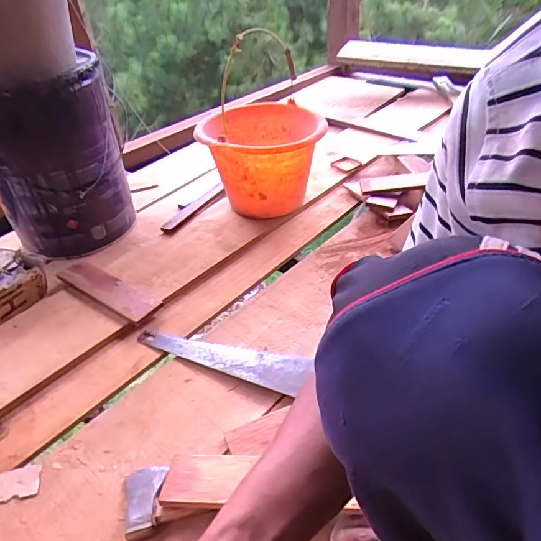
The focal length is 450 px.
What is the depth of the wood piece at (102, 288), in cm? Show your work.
Opposite edges: (63, 269), (151, 313)
True size ≈ 19.3 cm
Apparent size = √((151 − 63)² + (313 − 269)²) = 98 px
Distance = focal length × true size / apparent size = 450 × 19.3 / 98 = 88.6 cm
